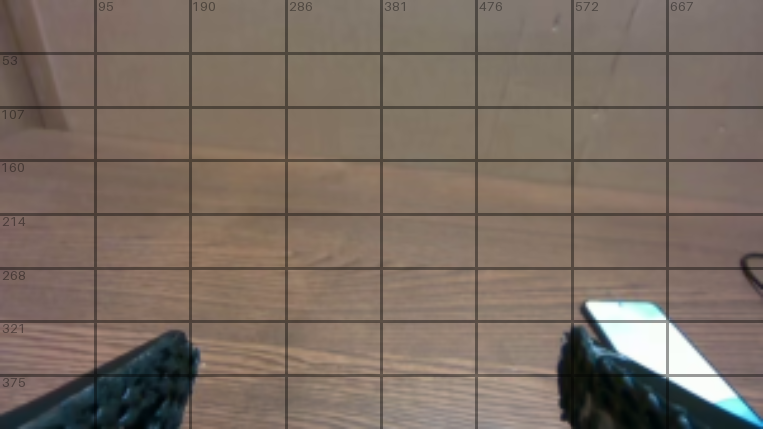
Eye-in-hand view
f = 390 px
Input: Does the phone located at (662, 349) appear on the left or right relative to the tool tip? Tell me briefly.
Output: It's right for the phone located at (662, 349).
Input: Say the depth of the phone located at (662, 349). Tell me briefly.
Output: About 321 millimeters from the camera.
